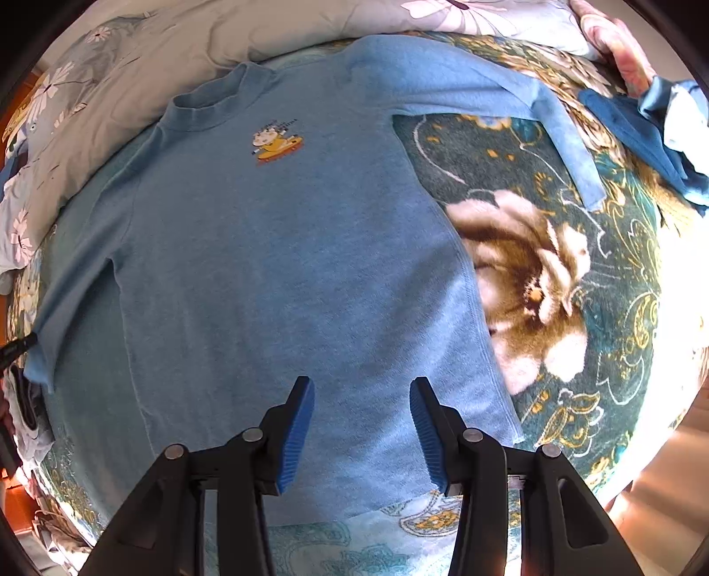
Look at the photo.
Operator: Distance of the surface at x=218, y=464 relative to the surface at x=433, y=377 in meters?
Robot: 0.134 meters
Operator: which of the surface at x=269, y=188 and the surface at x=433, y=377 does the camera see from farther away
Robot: The surface at x=269, y=188
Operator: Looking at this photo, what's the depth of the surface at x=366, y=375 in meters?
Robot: 0.166 meters
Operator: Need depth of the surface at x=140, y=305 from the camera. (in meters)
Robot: 0.186 meters
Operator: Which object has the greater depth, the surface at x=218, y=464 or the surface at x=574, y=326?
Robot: The surface at x=574, y=326
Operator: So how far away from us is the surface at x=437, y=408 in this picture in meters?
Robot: 0.088 meters
